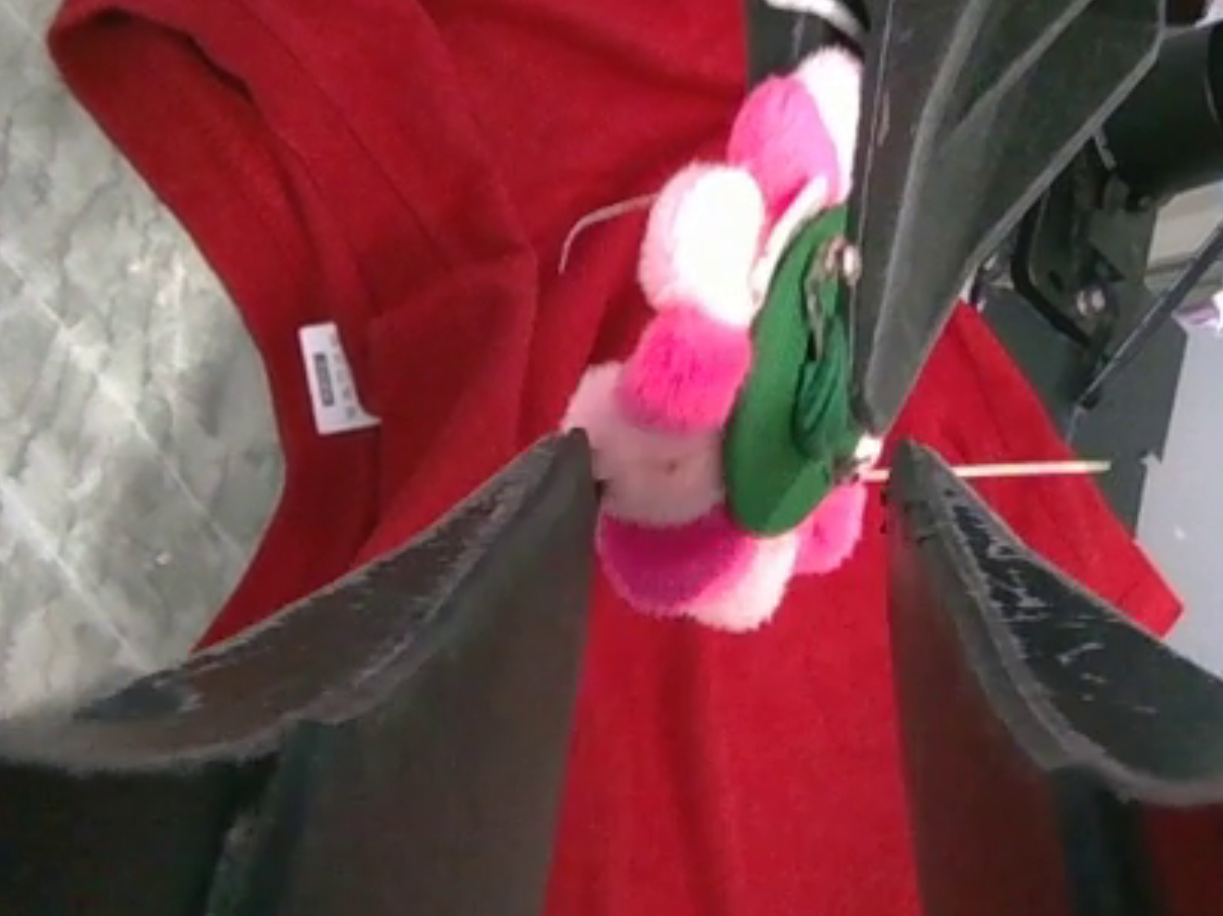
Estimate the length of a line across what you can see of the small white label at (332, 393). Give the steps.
True span ≈ 2.6 cm
Endpoints: (304, 327), (349, 430)
Span in pixels = sqrt((349 - 304)^2 + (430 - 327)^2) = 112 px
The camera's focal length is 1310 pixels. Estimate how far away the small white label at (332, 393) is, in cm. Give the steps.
Distance from the camera = focal length * true span / span in pixels = 1310 * 2.6 / 112 = 30.4 cm
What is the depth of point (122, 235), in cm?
28.6
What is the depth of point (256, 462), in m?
0.297
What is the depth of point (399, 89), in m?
0.324
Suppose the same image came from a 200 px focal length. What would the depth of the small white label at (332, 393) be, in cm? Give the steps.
Distance from the camera = focal length * true span / span in pixels = 200 * 2.6 / 112 = 4.6 cm
